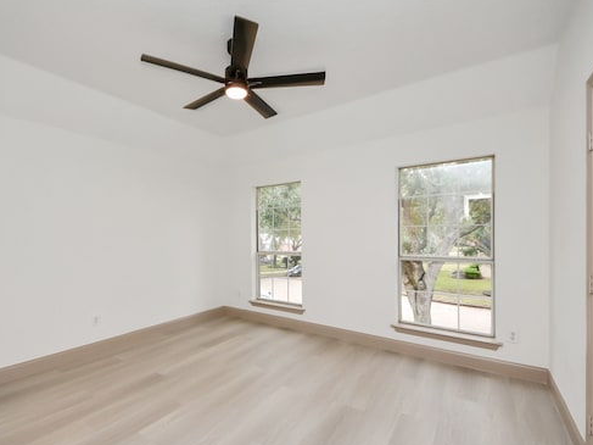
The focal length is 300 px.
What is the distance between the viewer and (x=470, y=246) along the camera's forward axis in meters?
3.39

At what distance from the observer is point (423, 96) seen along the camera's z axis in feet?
10.3

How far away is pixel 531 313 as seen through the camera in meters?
3.01

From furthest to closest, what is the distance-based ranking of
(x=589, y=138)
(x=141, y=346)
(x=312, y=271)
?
(x=312, y=271) → (x=141, y=346) → (x=589, y=138)

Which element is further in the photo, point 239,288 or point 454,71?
point 239,288

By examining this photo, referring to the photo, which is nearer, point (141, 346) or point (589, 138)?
point (589, 138)

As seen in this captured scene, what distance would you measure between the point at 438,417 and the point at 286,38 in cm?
310

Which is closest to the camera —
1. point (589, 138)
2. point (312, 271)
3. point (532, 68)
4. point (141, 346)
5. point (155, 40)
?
point (589, 138)

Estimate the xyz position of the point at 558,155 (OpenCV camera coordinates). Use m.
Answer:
(2.08, -0.53, 2.65)

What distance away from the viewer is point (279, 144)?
14.1 feet

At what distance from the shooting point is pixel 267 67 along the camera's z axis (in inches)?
105

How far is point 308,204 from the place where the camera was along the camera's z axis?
4321mm

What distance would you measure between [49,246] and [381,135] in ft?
12.9

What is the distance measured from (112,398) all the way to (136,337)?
4.56 ft

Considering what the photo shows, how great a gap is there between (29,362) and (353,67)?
4.20 m

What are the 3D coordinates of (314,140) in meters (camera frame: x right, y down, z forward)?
(0.21, -1.08, 4.05)

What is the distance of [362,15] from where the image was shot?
2146 mm

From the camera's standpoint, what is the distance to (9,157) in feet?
8.64

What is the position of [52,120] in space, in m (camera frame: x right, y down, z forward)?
(-2.55, -1.06, 2.88)

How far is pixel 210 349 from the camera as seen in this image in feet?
11.4

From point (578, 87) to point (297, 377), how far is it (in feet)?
10.1

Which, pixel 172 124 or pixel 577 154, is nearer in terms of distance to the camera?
pixel 577 154

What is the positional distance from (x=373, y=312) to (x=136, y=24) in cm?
370
